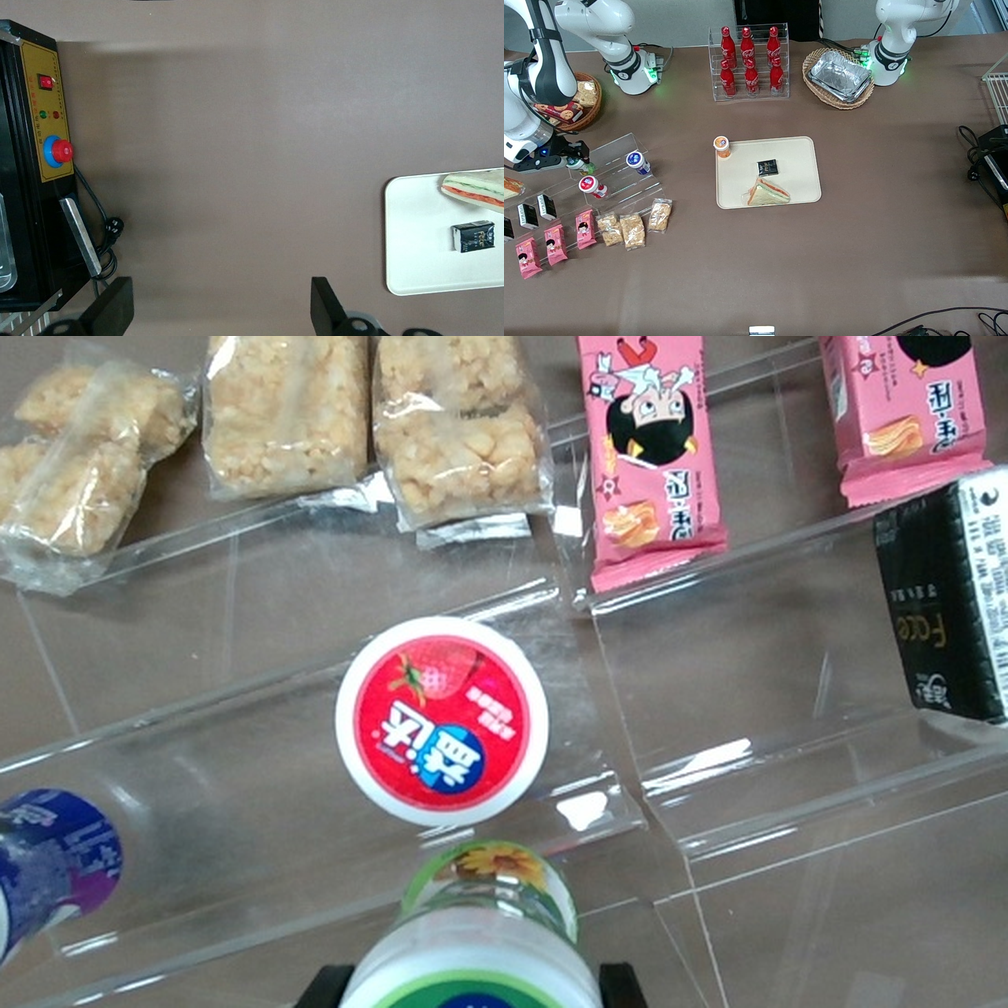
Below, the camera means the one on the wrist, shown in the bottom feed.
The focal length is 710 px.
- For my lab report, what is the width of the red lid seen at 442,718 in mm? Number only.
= 55
